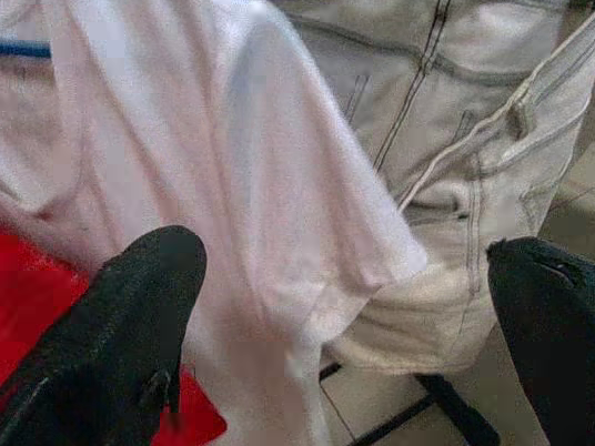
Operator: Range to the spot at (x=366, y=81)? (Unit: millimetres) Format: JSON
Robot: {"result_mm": 353}
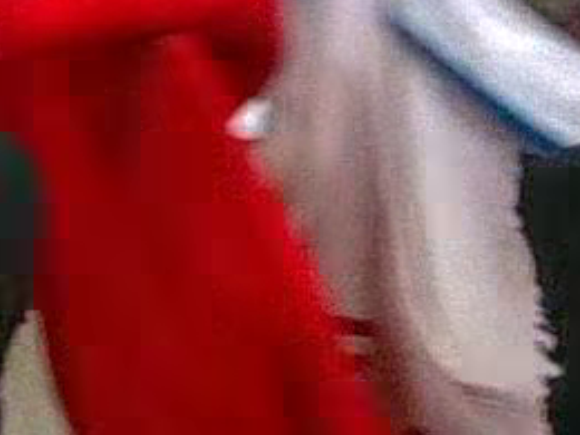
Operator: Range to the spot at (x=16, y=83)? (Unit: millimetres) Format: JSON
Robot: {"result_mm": 234}
